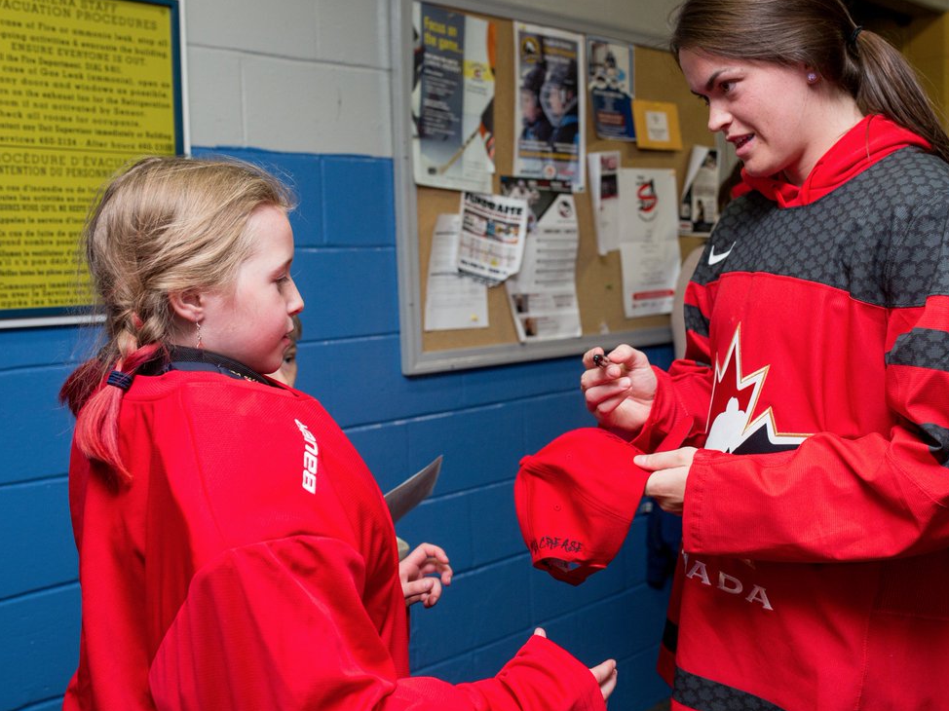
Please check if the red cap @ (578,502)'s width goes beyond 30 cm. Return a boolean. False
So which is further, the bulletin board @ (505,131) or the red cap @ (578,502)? The bulletin board
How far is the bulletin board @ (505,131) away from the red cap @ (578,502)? 119.1 cm
